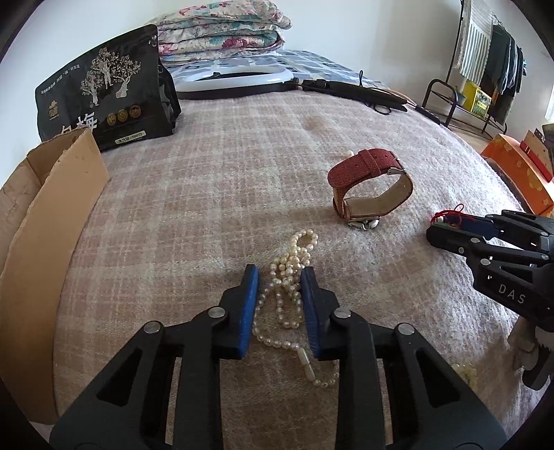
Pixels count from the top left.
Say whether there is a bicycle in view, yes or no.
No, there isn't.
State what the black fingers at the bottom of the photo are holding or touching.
The black fingers are at a strand of small white beads.
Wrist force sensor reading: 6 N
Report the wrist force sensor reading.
6 N
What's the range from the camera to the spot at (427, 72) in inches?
~50.0 inches
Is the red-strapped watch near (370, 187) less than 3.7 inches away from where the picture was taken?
no
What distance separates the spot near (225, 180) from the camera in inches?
~6.7 inches
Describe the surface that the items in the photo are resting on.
They are resting on a light beige, fabric-covered surface that looks like a bed.
